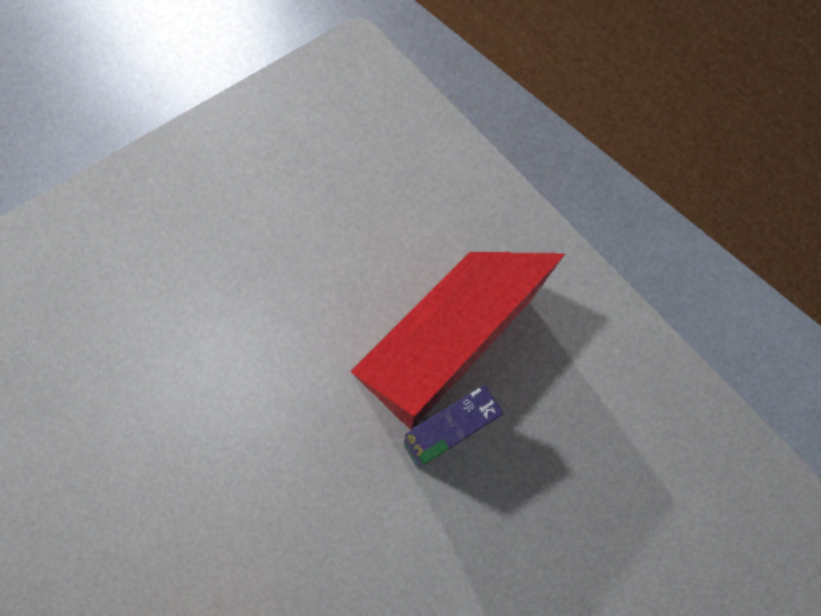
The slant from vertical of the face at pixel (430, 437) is 90°.
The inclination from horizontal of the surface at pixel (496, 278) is 55°.
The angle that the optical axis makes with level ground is 71°.
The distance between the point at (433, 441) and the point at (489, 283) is 4.5 in.
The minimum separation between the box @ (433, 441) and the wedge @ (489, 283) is 0.2 in.
